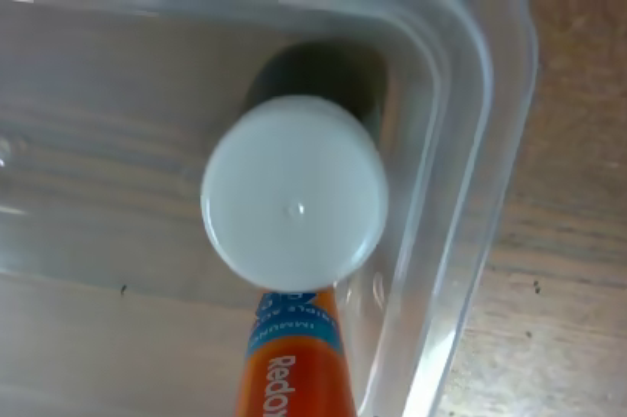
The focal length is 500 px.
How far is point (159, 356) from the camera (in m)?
0.23
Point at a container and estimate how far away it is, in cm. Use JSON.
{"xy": [22, 306], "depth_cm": 22.9}
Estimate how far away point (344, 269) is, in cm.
7.9
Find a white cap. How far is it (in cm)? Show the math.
Location: (294, 193)
Edge pixels: (295, 96), (295, 290)
Size in pixels = 290 - 96 = 194 px
Physical size ≈ 3.0 cm
Depth = focal length · physical size / size in pixels = 500 · 3.0 / 194 = 7.7 cm
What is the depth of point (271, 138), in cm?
7.2
